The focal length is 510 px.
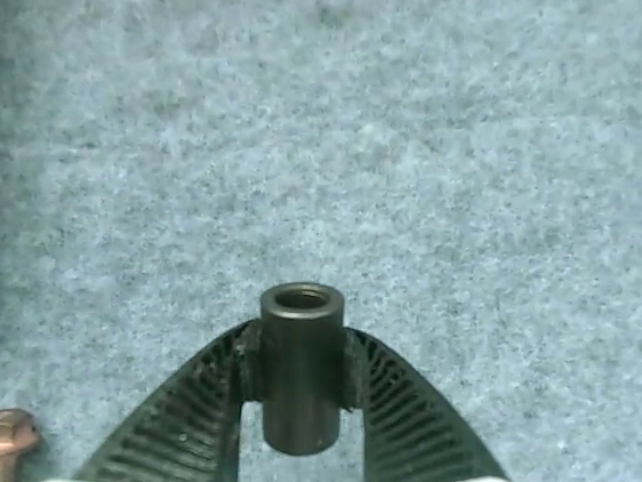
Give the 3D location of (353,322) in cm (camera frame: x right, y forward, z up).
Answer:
(1.0, 16.1, -2.6)

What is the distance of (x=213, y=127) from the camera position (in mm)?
168

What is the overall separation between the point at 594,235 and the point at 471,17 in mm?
81

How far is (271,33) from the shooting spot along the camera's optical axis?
0.17 metres

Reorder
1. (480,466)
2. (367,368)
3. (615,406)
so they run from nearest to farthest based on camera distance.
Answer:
(480,466) < (367,368) < (615,406)

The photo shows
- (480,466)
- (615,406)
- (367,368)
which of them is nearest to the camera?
(480,466)

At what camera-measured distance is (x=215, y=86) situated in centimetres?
16.9

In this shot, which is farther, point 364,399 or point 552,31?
point 552,31

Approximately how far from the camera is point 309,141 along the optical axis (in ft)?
0.55

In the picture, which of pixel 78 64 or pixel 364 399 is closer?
pixel 364 399

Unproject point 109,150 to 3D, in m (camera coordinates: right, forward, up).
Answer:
(-0.069, 0.169, 0.029)

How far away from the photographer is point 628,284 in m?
0.16

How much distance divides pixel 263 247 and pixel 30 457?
0.323ft

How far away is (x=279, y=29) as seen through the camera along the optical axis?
169mm

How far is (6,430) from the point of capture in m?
0.15

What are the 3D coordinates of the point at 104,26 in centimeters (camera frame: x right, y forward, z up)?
(-7.1, 17.2, 7.0)

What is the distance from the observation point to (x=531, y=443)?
158mm

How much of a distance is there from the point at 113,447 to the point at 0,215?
0.12 metres

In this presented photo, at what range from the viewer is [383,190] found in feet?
0.54

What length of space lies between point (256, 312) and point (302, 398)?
0.06 meters

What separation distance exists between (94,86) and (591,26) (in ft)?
0.54

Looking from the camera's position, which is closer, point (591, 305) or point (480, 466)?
point (480, 466)
